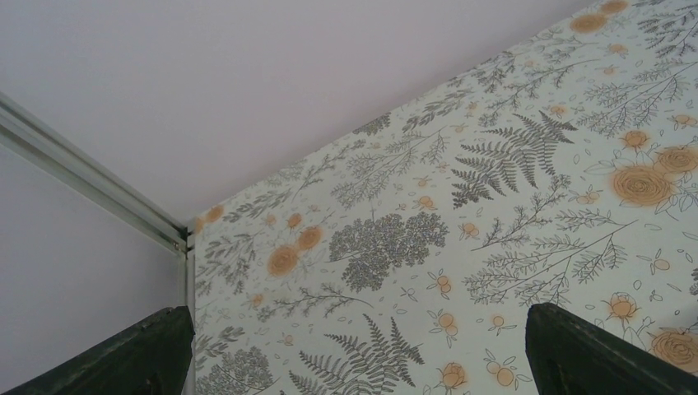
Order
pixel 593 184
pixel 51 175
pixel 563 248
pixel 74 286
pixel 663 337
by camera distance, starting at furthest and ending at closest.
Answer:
pixel 51 175, pixel 74 286, pixel 593 184, pixel 563 248, pixel 663 337

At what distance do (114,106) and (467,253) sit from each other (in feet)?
1.377

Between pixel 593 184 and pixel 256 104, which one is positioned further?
pixel 256 104

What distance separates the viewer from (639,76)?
0.384 metres

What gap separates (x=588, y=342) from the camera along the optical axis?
0.226 ft

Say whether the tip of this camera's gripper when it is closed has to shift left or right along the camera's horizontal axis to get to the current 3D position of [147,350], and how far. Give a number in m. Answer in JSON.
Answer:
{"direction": "left", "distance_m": 0.046}

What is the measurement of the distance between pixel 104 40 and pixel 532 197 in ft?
1.509

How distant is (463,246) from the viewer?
0.345 meters

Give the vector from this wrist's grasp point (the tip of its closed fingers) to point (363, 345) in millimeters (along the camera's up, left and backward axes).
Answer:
(-101, -10, -228)

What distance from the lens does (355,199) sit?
43.0cm

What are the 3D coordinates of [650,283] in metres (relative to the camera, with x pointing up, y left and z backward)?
(-0.067, -0.230, -0.270)

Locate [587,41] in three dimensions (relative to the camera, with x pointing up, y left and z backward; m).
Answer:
(0.195, -0.298, -0.444)

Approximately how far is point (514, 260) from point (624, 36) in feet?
1.078

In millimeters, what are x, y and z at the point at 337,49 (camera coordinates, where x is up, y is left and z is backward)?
(181, 16, -439)

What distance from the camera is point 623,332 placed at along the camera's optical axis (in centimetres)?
25.9

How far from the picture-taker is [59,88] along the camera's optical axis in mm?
376

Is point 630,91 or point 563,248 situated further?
point 630,91

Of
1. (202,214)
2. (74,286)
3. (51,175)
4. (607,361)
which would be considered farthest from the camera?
(202,214)

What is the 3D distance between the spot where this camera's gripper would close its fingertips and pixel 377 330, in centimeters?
24.9

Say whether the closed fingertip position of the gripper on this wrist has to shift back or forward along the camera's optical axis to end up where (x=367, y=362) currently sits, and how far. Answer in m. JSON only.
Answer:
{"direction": "forward", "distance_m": 0.219}

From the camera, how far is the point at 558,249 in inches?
12.19

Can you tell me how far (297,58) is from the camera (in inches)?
17.04

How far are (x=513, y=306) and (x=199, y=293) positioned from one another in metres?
0.351

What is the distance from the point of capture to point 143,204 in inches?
19.37

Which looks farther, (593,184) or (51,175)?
(51,175)

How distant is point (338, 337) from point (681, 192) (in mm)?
325

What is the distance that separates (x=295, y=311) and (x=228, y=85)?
0.906 ft
